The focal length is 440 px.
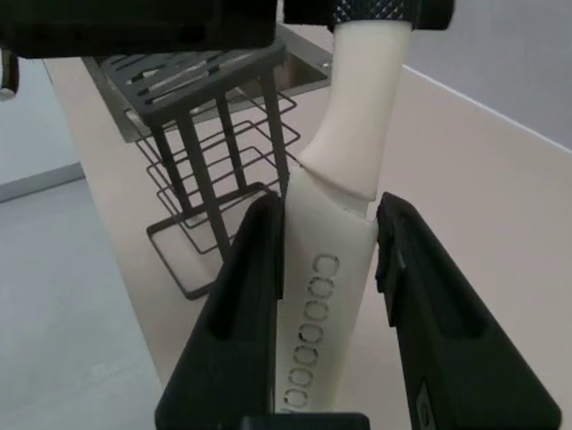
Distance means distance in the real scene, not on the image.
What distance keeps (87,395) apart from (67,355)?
161mm

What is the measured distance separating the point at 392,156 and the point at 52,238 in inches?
57.67

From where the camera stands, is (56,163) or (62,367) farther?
(56,163)

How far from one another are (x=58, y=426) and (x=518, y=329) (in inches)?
45.54

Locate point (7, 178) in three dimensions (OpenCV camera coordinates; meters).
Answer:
(-1.075, -0.141, 1.736)

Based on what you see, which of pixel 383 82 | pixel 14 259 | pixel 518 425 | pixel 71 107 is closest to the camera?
pixel 518 425

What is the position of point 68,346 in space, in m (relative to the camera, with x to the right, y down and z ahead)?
(-0.627, 0.382, 1.288)

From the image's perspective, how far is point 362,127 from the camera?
100 millimetres

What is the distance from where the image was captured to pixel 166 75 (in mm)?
314

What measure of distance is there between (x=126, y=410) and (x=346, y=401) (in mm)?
974

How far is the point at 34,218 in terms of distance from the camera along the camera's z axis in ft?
5.702

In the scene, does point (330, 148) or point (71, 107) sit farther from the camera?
point (71, 107)

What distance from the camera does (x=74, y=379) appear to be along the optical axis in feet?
3.953

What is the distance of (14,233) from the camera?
1.695m

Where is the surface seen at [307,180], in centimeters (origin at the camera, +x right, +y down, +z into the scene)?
(0.5, -0.8, 10.4)

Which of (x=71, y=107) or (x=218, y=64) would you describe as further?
(x=71, y=107)

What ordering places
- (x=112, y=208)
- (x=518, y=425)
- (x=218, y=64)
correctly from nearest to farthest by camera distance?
1. (x=518, y=425)
2. (x=218, y=64)
3. (x=112, y=208)

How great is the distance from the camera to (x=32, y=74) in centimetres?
153.8

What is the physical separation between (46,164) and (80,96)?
1.180 m

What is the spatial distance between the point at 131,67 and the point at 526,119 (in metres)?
0.584

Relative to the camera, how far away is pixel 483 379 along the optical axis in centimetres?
7.0

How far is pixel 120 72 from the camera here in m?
0.337

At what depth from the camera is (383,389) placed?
0.334 metres
